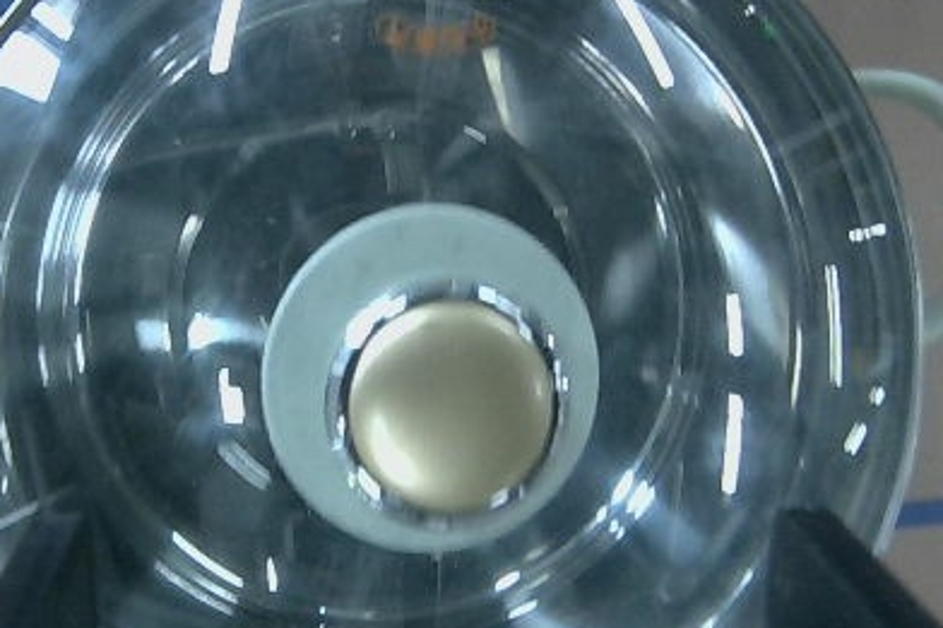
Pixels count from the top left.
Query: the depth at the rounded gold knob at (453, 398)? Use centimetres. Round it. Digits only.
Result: 20
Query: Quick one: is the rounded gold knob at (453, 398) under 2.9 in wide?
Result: Yep.
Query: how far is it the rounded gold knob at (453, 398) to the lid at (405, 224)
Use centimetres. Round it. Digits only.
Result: 3
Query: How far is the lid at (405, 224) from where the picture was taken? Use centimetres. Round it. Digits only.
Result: 21
